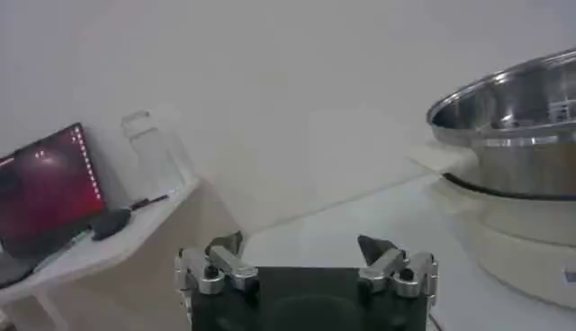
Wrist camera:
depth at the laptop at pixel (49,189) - 81.2 centimeters
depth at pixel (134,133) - 67.8 centimeters
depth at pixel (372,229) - 61.9 centimeters
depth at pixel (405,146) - 72.4 centimeters
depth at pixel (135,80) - 74.0 centimeters
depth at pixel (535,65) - 44.3 centimeters
